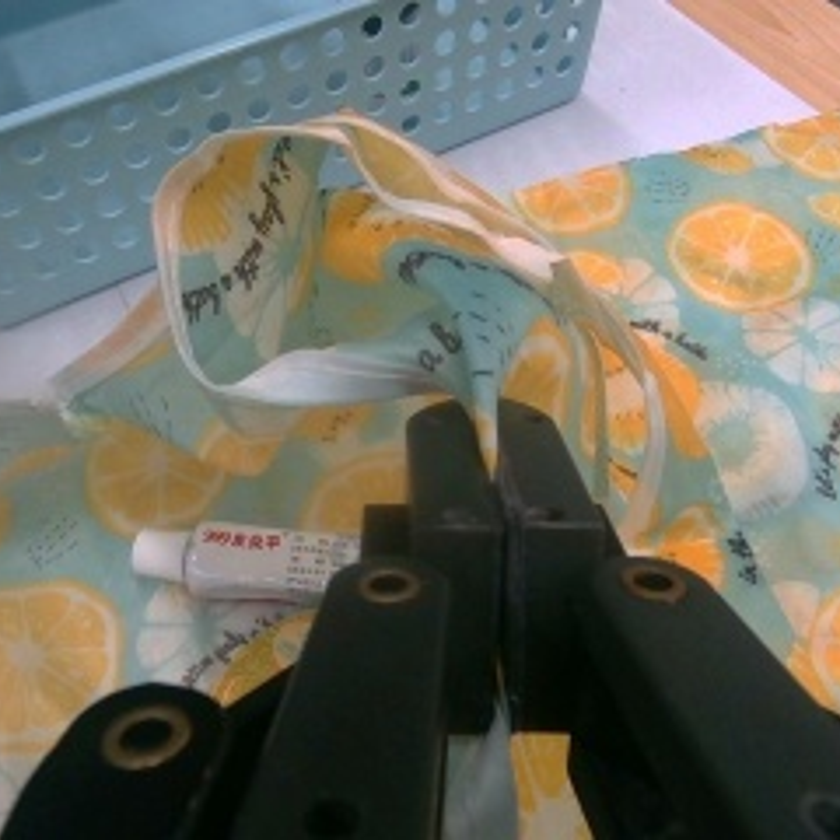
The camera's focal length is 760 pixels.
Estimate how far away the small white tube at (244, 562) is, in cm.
20.8
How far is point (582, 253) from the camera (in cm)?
28.4
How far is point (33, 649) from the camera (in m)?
0.216
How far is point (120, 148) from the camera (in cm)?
24.6
